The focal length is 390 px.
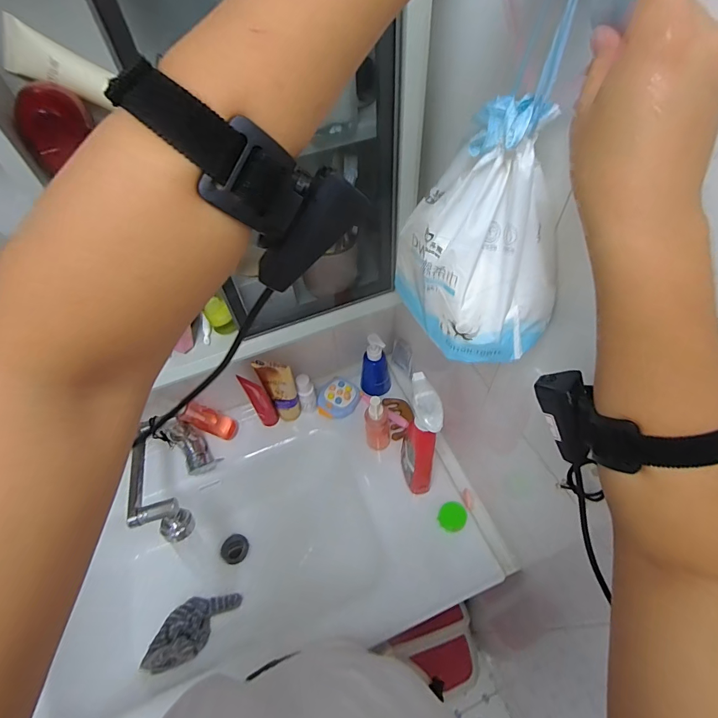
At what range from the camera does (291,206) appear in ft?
0.649

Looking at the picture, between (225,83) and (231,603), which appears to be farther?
(231,603)

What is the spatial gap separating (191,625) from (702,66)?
36.83 inches

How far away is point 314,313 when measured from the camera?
597 millimetres

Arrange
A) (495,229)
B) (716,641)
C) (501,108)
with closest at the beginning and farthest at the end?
(716,641) → (501,108) → (495,229)

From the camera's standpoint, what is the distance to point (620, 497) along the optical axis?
0.855ft

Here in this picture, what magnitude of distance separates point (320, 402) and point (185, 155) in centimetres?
71.5

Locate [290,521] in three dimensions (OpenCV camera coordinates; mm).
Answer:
(-142, 336, 811)

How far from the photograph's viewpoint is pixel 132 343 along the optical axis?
0.172m

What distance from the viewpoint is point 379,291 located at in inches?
23.60

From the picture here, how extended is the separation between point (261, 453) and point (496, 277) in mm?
654

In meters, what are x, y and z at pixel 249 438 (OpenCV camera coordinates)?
(-0.233, 0.170, 0.831)

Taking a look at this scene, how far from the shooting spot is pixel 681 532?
0.786 ft

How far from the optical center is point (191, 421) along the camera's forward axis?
0.762m

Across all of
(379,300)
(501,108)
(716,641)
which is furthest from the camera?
(379,300)

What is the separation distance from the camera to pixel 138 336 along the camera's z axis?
172 mm

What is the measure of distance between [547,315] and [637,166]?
7.26 inches

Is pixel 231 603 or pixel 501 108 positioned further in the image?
pixel 231 603

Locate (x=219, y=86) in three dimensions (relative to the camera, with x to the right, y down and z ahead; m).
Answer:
(-0.054, -0.106, 0.152)

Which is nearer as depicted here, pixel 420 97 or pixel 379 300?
pixel 420 97

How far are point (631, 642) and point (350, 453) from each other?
1.986ft

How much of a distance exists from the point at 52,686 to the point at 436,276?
840 mm

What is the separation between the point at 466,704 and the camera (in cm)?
112.0
